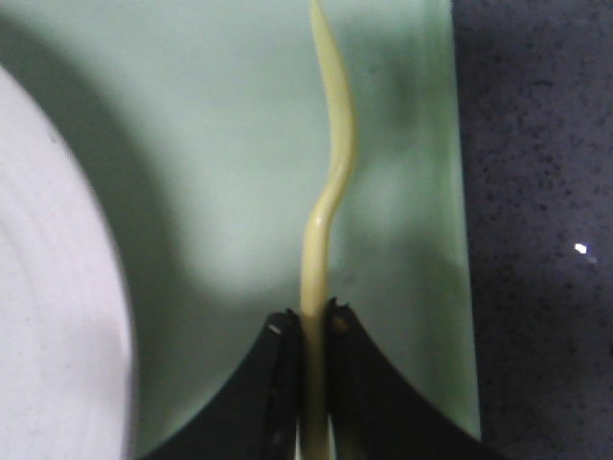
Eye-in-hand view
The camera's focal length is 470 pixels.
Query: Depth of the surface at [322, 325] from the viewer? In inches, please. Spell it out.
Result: four inches
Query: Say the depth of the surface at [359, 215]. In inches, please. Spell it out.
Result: six inches
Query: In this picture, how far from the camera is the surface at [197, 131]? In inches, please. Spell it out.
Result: six inches
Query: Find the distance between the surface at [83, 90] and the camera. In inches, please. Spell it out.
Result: six inches
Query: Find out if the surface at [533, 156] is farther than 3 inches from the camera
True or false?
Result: true
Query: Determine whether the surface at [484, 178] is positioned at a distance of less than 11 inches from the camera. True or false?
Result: true
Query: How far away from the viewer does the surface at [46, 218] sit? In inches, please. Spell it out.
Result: five inches
